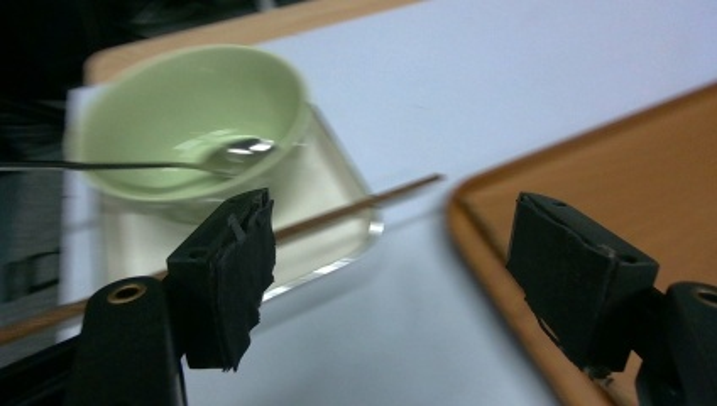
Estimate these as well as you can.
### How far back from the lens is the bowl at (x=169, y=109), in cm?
Roughly 23.2 cm.

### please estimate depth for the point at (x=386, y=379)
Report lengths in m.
Roughly 0.173 m.

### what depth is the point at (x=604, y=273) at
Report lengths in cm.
Roughly 6.9 cm.

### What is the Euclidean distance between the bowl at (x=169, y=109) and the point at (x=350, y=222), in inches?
Roughly 5.4 in.

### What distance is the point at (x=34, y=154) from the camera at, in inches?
Roughly 43.4 in.

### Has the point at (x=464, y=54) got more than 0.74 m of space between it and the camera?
No.

